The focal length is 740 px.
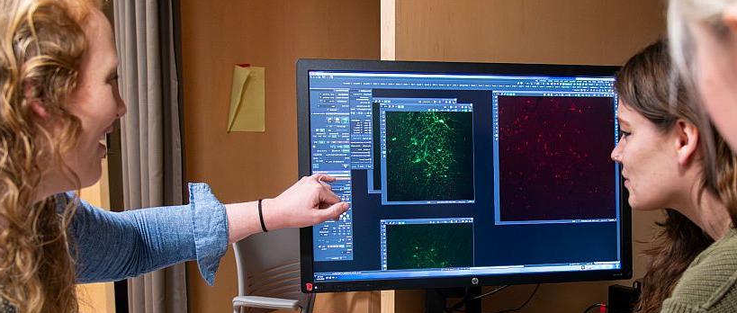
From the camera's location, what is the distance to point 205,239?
136 cm

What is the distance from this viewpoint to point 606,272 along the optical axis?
1548 millimetres

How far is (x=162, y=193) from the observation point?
2629mm

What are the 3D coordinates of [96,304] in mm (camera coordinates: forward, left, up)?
(3360, 1203, -659)

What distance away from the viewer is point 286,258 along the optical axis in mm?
2885

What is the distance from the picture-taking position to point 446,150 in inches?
57.8

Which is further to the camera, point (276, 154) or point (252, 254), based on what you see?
point (276, 154)

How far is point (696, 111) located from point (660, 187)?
0.16 metres

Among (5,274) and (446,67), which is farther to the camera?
(446,67)

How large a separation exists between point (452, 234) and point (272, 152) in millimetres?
1849

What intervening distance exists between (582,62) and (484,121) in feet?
1.59

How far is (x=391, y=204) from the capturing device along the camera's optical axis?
1.46 metres

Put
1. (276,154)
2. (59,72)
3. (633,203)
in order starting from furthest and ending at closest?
(276,154)
(633,203)
(59,72)

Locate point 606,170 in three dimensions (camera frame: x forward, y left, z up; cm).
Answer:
(154, -51, -3)

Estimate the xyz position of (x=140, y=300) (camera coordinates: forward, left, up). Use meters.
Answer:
(2.66, 0.80, -0.51)

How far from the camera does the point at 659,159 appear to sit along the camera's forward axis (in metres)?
1.23

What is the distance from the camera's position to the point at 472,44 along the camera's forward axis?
166 centimetres

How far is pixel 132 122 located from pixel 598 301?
5.52 feet

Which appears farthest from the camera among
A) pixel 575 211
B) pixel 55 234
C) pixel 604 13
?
pixel 604 13

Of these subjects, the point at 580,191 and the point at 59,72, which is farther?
the point at 580,191

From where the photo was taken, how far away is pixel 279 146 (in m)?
3.25

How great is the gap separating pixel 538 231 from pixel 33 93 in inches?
39.2

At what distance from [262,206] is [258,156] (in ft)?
5.90
